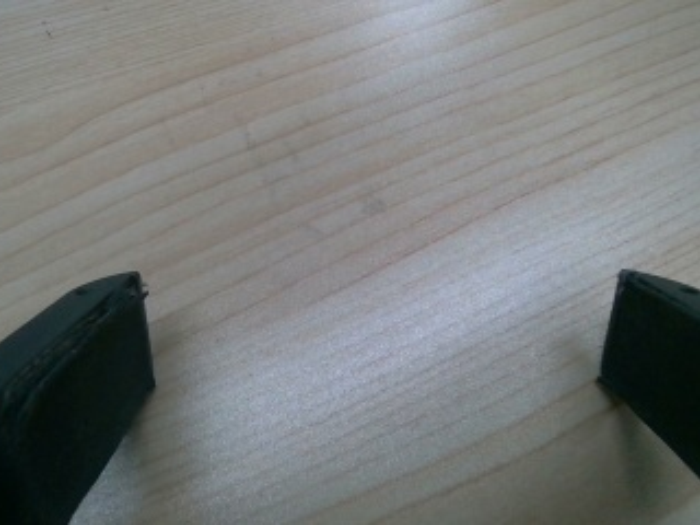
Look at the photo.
The spot at pixel (114, 31) sits 141 mm from the camera.
The spot at pixel (574, 182) sits 121 mm from the camera.
Measured from the camera, the spot at pixel (335, 55) is 139 mm away.
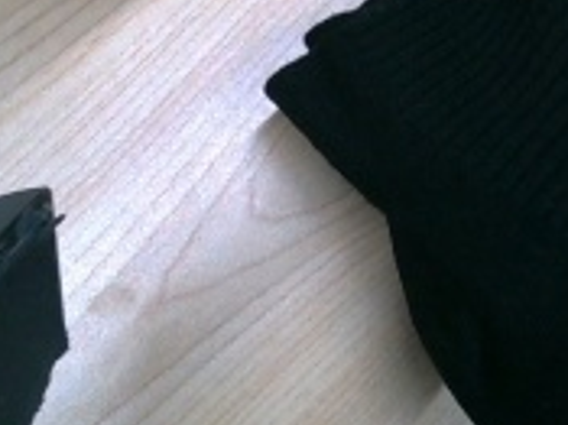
The spot at pixel (296, 231) sits 163 mm from the camera.
The spot at pixel (235, 56) sits 171 mm from the camera.
Measured from the camera, the spot at pixel (394, 293) is 162 mm away.
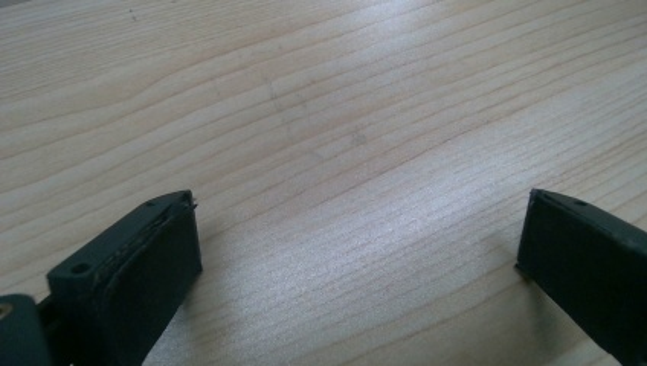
The spot at pixel (464, 31) sits 139 mm from the camera.
The spot at pixel (603, 118) sits 119 mm from the camera.
Measured from the camera, the spot at pixel (183, 78) is 129 mm away.
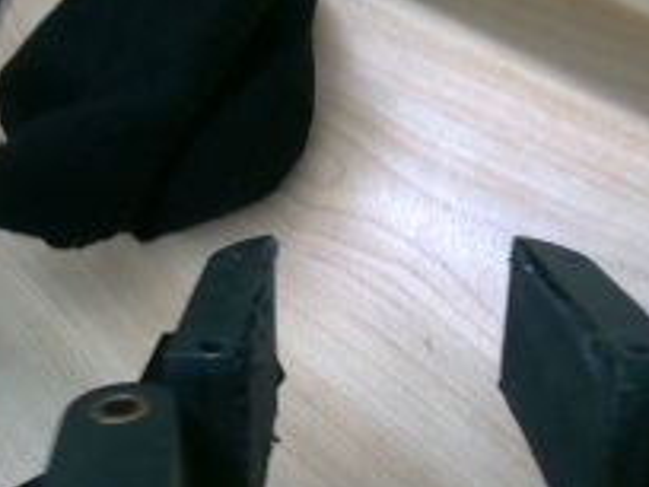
The spot at pixel (408, 383) sits 157 mm from the camera.
The spot at pixel (481, 179) sits 167 mm from the camera.
Measured from the camera, the spot at pixel (351, 434) is 157 mm away.
